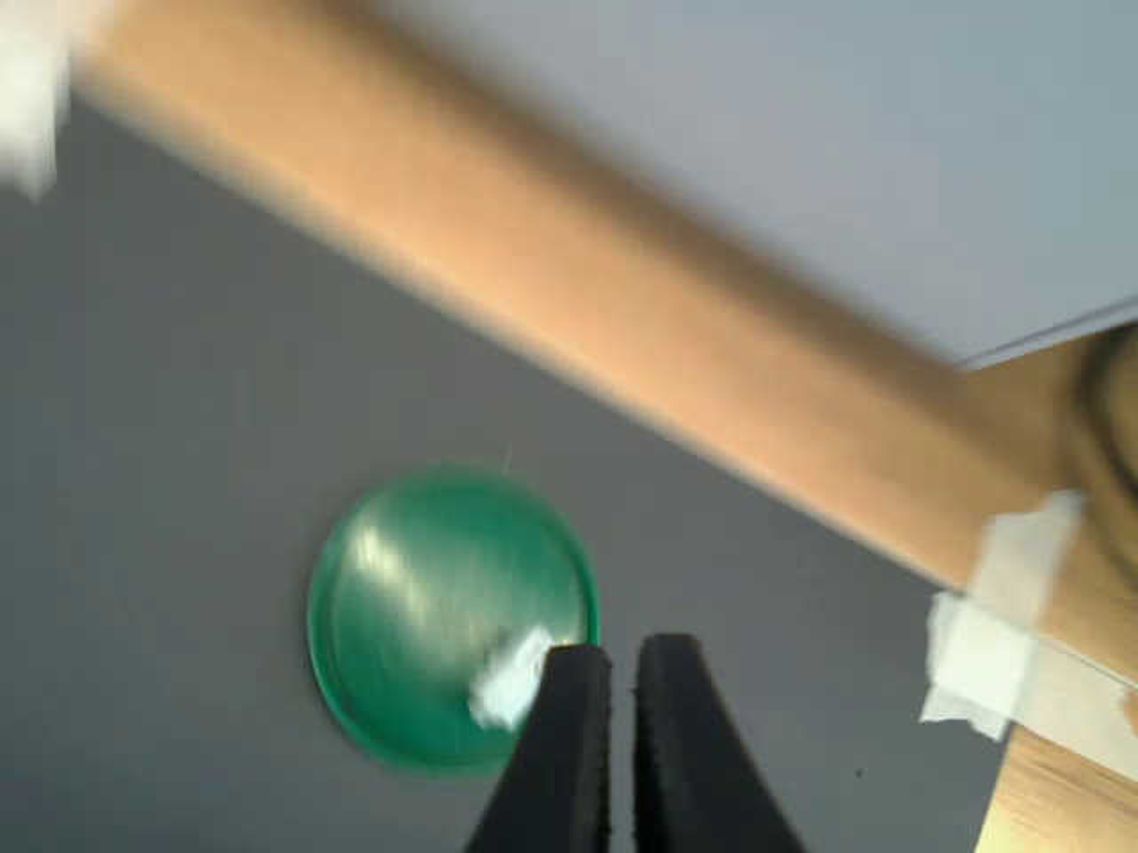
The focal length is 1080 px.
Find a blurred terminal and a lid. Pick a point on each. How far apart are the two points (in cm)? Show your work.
Blurred terminal: at (511, 677), depth ≈ 32.5 cm
Lid: at (416, 594), depth ≈ 32.6 cm
Gap in the image plane ≈ 3.8 cm
Depth gap = 32.6 - 32.5 = 0.1 cm
Straight-line distance = √(gap in the image plane² + depth gap²) = √(3.8² + 0.1²) = 3.8 cm
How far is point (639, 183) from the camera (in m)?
0.367
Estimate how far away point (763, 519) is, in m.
0.358
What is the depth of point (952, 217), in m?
0.307
